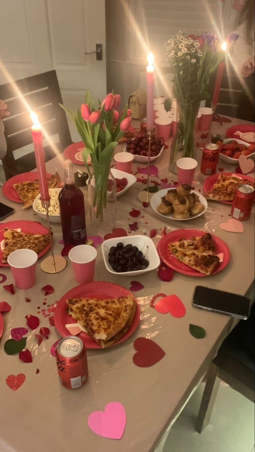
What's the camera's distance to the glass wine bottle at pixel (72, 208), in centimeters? Maybe 163.3 centimeters.
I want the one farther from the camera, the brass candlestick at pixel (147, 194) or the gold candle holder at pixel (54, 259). The brass candlestick is further away.
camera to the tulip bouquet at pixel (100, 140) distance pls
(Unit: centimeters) Roughly 167.7 centimeters from the viewpoint.
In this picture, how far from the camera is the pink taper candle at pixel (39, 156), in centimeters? Roughly 147.8 centimeters from the viewpoint.
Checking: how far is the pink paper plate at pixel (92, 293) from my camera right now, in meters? 1.549 meters, roughly.
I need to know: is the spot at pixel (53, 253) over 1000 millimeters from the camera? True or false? True.
